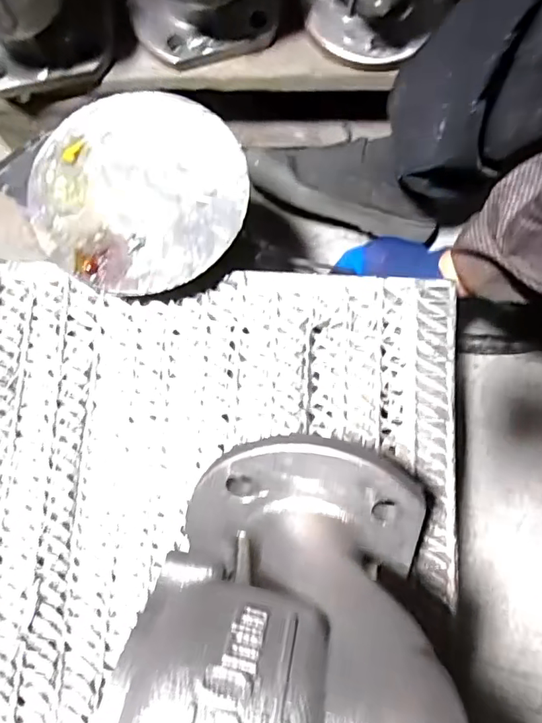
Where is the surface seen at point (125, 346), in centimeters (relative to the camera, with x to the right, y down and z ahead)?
(-11.9, -1.2, 42.3)

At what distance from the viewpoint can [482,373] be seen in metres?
0.62

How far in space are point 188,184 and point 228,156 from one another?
39mm

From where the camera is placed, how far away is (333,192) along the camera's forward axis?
22.99 inches

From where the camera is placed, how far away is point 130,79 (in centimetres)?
53.8

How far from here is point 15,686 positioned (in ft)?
1.24

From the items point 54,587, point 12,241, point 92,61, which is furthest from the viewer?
point 12,241

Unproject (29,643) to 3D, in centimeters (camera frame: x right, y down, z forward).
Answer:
(-17.9, 20.9, 38.6)

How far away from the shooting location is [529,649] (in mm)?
563

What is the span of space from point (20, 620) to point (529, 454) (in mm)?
536

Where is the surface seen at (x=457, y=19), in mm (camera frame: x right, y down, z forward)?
(156, -288, 438)

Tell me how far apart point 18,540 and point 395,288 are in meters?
0.35

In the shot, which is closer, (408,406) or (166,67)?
(408,406)

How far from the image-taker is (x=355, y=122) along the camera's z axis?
65.8 centimetres

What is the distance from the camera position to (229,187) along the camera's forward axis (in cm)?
40.4

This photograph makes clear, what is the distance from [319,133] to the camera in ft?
2.18

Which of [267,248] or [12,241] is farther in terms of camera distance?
[12,241]

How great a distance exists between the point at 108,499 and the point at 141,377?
0.324 feet

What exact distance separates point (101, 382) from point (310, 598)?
0.25 meters

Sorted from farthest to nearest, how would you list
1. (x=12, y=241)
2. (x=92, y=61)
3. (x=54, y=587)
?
(x=12, y=241), (x=92, y=61), (x=54, y=587)

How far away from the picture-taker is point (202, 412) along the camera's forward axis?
0.41 meters

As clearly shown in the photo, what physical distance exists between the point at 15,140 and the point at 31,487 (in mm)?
429

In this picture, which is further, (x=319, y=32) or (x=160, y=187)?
(x=319, y=32)
